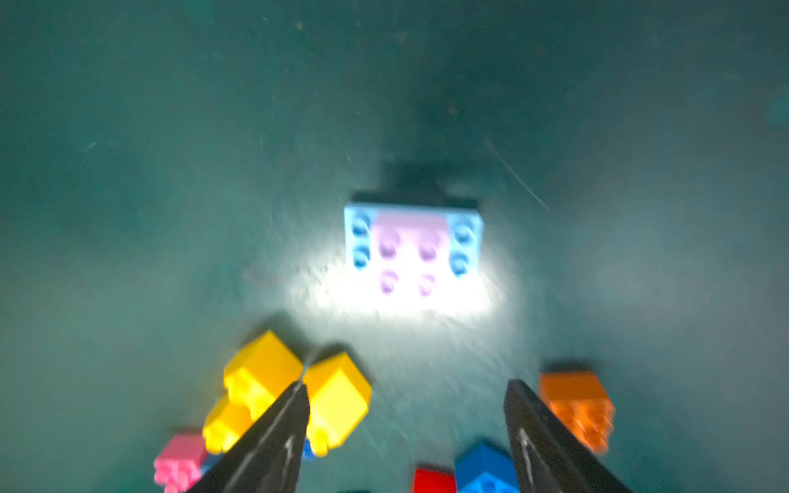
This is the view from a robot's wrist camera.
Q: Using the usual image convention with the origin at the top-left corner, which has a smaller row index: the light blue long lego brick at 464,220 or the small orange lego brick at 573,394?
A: The light blue long lego brick
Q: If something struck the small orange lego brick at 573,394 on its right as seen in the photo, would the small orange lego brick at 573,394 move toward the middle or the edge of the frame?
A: The middle
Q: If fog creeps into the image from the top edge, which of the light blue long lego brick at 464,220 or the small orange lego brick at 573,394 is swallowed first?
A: The light blue long lego brick
